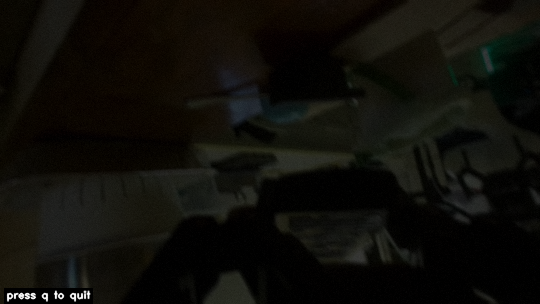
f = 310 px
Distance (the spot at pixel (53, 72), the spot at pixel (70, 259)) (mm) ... 225
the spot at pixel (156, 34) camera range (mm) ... 250
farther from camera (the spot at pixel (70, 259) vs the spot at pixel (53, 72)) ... spot at pixel (70, 259)
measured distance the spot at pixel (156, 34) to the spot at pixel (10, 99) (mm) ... 816
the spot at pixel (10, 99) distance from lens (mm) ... 811
